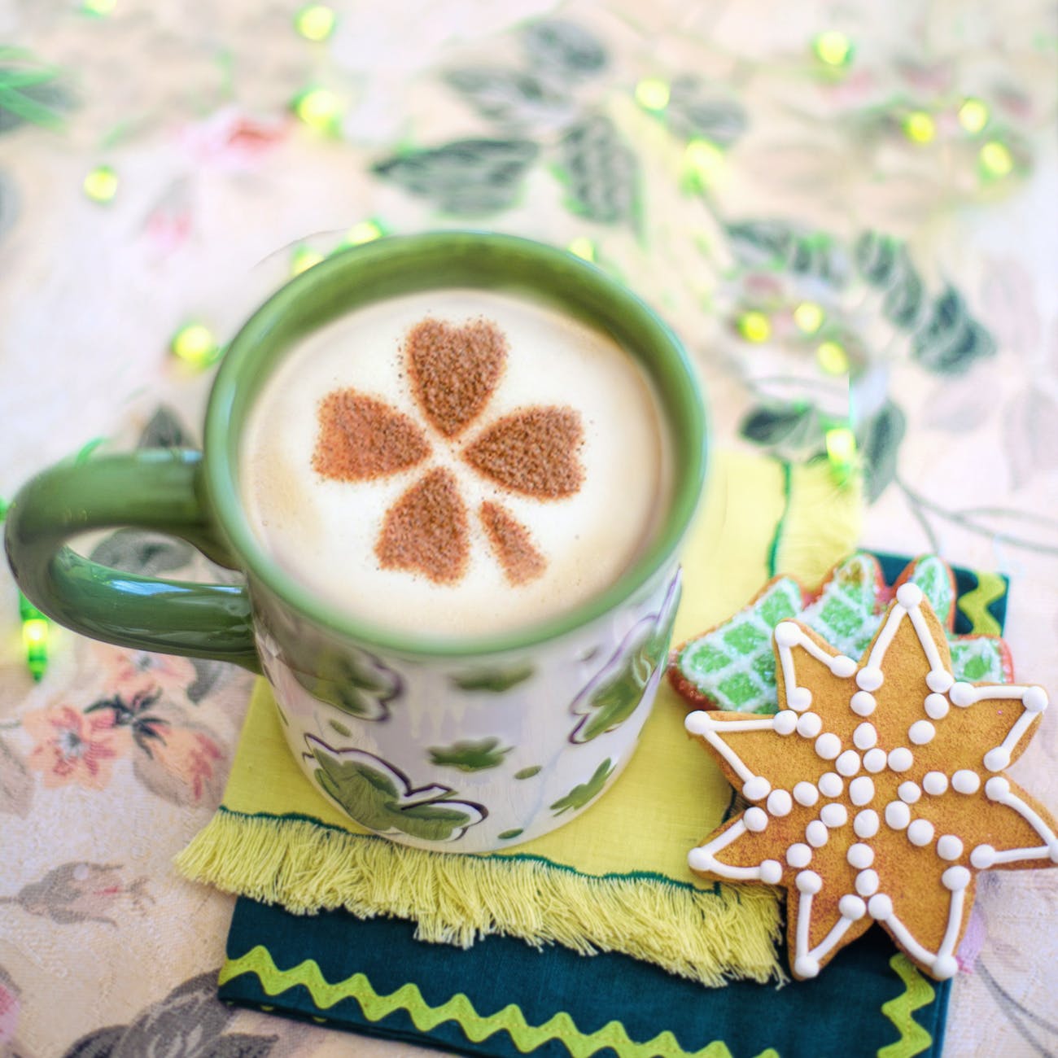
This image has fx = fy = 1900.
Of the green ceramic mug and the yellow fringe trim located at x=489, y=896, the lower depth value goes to the green ceramic mug.
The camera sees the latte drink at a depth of 33.5 cm.
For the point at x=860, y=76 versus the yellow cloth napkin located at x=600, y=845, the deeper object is the point at x=860, y=76.
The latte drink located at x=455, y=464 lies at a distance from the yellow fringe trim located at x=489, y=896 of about 9.6 cm.
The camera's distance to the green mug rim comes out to 34.7 cm.
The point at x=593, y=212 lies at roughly 49.2 cm from the camera.
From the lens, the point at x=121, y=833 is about 40.0 cm away.
